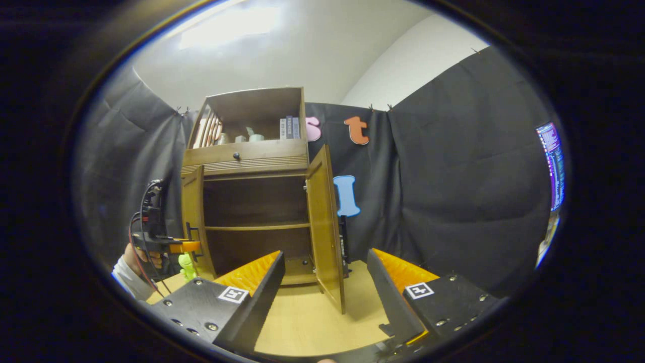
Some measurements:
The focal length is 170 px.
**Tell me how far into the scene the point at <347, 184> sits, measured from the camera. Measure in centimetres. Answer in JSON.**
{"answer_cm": 109}

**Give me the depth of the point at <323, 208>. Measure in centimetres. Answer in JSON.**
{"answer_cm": 42}

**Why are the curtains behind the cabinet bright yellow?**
The curtains are black, not yellow.

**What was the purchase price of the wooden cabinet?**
The price of the cabinet cannot be determined from the photo.

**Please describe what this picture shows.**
A fisheye view from a gripper shows a wooden cabinet with its lower doors open, standing against black curtains decorated with colorful letters, while another gripper device is held at the left.

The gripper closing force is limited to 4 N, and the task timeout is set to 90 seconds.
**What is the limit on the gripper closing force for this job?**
The gripper closing force is limited to 4 N.

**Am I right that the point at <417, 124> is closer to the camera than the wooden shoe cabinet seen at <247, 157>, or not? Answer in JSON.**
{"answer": false}

